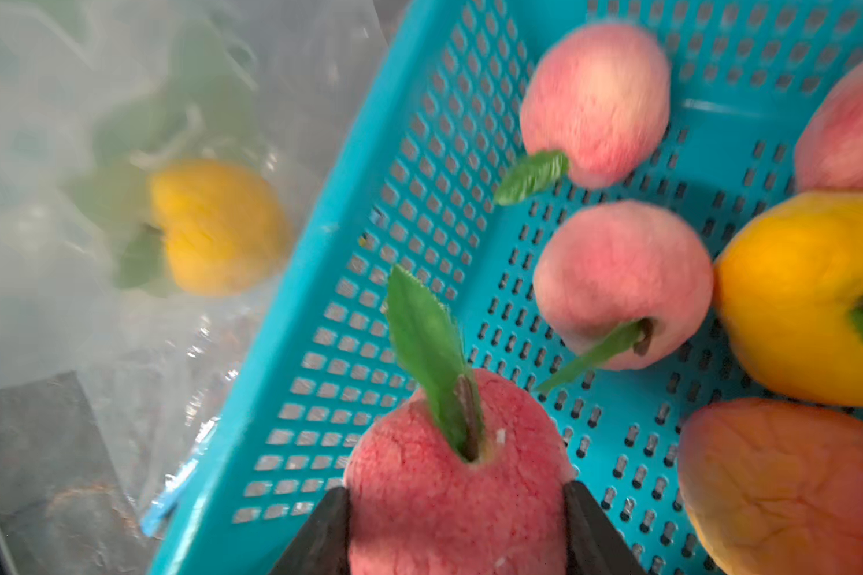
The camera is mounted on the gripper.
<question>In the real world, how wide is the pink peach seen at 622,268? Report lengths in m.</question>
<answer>~0.07m.</answer>
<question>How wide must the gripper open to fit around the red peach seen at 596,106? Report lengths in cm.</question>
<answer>~7cm.</answer>
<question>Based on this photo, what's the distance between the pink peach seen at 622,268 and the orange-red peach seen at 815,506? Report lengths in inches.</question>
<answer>~3in.</answer>
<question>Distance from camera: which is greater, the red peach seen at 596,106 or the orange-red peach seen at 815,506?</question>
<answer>The red peach.</answer>
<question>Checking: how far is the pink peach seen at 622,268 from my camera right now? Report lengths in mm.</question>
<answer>~146mm.</answer>
